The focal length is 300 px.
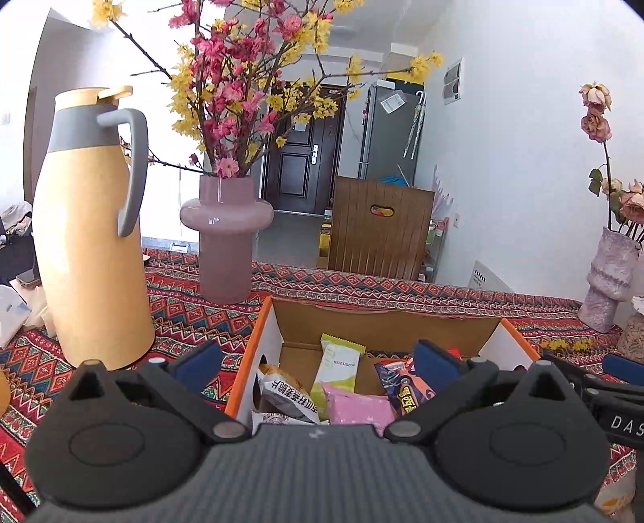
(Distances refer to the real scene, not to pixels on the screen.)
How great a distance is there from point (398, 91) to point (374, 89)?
0.804 feet

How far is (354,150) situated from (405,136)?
1.628 m

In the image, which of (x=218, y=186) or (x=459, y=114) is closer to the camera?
(x=218, y=186)

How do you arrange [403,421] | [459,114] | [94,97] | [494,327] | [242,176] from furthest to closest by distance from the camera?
[459,114]
[242,176]
[494,327]
[94,97]
[403,421]

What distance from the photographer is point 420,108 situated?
8.485ft

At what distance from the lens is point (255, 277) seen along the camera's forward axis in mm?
566

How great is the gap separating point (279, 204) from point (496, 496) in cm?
486.6

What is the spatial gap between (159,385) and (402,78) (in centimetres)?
336.5

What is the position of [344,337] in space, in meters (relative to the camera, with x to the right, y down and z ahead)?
(0.034, 0.088, 0.378)

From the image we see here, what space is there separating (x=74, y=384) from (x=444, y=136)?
2523mm

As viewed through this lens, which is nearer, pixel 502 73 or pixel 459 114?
pixel 502 73

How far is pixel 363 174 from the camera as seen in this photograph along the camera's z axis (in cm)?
296.5

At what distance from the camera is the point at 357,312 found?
364mm

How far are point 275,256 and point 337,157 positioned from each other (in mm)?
2386

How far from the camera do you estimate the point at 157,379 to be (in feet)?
0.250

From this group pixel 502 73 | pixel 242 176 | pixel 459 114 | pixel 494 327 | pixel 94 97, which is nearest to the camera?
pixel 94 97

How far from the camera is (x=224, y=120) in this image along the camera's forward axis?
0.318 m

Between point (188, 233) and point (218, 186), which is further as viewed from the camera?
point (188, 233)

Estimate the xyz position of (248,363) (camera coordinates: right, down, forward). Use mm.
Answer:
(-59, 81, 243)

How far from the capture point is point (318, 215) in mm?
4642

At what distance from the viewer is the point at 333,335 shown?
1.236 ft

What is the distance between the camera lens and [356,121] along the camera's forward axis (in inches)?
160.06

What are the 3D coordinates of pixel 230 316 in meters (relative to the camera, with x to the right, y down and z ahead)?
(-0.131, 0.071, 0.433)
